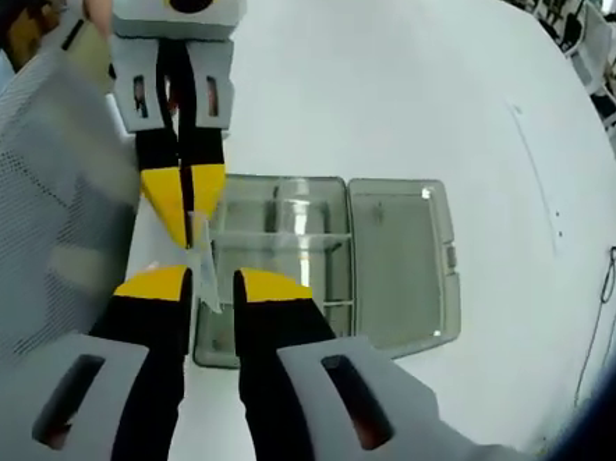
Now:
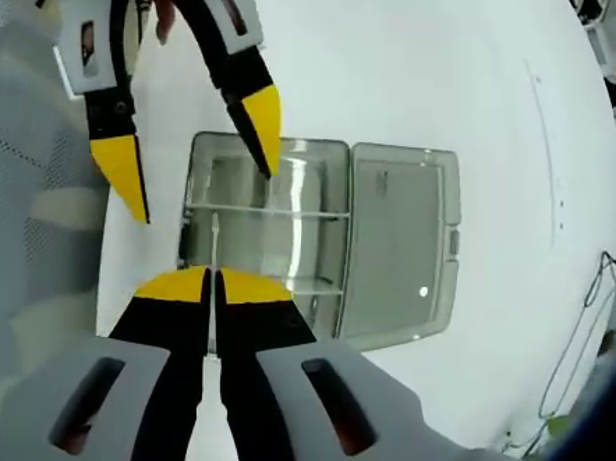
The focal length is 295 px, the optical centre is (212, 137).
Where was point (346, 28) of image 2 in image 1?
[337, 89]
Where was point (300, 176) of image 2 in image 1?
[304, 214]
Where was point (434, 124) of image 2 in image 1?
[421, 162]
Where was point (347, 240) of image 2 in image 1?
[351, 258]
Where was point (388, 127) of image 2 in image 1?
[379, 168]
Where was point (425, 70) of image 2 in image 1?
[410, 117]
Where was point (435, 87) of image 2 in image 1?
[420, 130]
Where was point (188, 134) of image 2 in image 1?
hidden
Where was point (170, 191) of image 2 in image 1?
hidden
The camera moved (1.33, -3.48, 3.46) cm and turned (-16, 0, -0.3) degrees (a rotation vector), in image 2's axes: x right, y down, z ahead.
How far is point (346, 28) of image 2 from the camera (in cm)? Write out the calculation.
In image 1: (337, 89)
Lens distortion: too large to triangulate
Estimated depth ≈ 28.2 cm
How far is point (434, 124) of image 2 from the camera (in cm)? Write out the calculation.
In image 1: (421, 162)
Lens distortion: too large to triangulate
Estimated depth ≈ 23.9 cm
